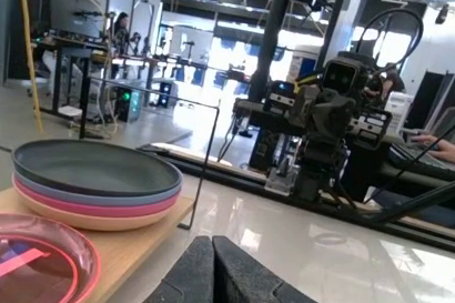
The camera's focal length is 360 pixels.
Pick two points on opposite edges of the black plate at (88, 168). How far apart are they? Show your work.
True size ≈ 21.1 cm
Edge pixels: (13, 158), (181, 179)
Apparent size = √((181 - 13)² + (179 - 158)²) = 169 px
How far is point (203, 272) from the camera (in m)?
0.079
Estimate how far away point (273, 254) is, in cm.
52.0
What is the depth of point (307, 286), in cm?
45.4
